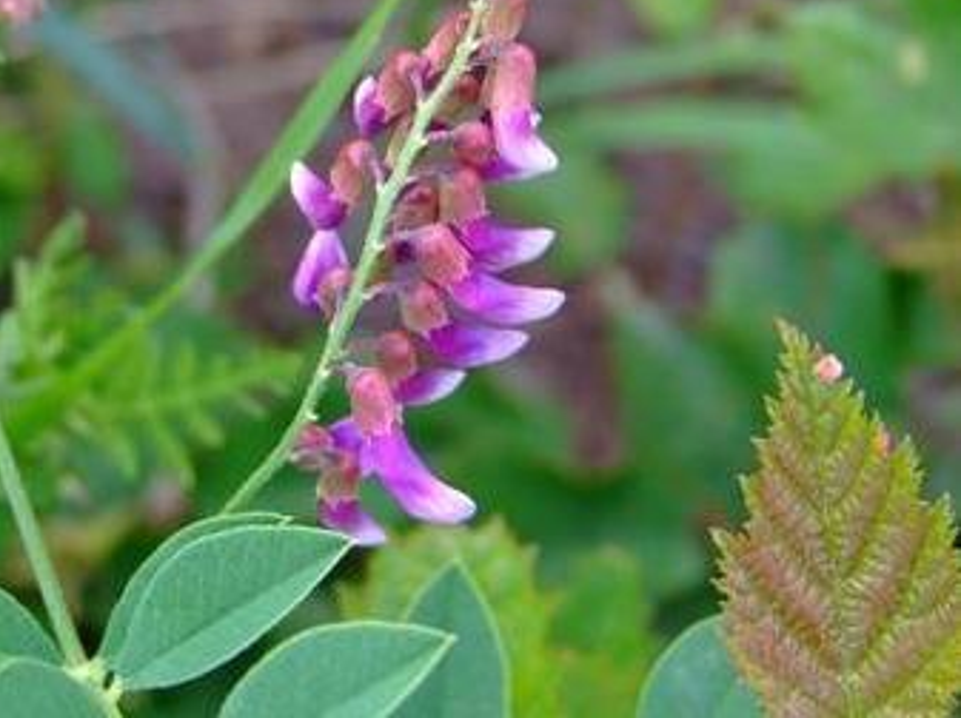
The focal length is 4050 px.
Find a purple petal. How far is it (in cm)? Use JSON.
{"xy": [414, 480], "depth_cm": 37.3}
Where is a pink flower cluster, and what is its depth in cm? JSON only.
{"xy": [423, 257], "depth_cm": 36.5}
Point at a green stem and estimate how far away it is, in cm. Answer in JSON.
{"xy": [360, 269], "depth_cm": 36.1}
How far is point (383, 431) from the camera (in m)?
0.366
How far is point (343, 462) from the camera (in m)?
0.375
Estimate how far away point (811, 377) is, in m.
0.354
